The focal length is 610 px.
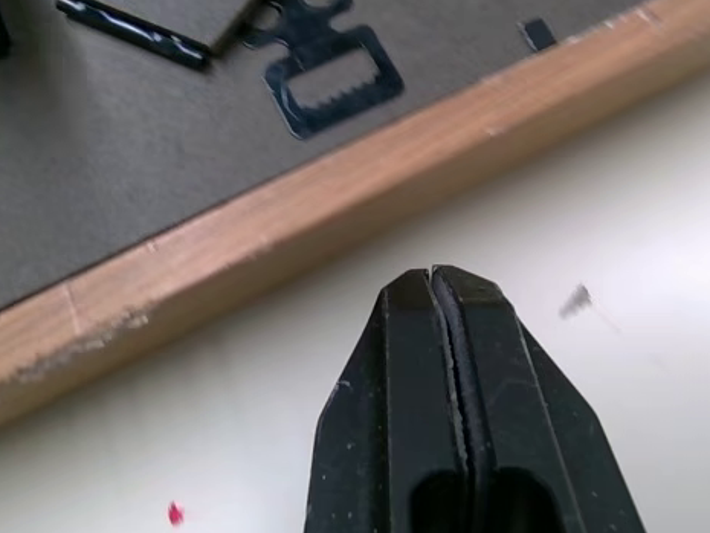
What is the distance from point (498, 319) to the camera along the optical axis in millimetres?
74

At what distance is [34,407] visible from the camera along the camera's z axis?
11.6 centimetres

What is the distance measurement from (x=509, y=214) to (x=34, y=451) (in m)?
0.106

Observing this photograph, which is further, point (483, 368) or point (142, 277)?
point (142, 277)

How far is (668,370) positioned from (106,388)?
0.109 meters

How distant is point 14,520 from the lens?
0.382 feet

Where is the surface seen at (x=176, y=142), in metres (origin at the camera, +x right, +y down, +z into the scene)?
(-0.034, -0.024, 0.114)

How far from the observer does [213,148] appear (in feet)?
0.369

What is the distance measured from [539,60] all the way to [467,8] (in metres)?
0.020

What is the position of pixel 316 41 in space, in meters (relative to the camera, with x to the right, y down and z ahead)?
(-0.008, -0.045, 0.119)

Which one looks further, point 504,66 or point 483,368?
point 504,66

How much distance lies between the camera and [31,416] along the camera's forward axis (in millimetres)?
122

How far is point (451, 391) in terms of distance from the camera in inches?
2.67

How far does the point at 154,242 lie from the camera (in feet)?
0.347

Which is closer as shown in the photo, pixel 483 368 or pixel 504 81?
pixel 483 368

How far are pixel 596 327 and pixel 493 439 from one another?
64mm

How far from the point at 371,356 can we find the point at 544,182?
74 millimetres

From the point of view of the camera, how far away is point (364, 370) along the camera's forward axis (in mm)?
71

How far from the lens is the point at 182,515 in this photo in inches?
4.48

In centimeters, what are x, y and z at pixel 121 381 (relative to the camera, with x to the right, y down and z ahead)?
(-4.7, 2.3, 12.3)

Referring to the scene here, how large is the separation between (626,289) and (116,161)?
0.336ft
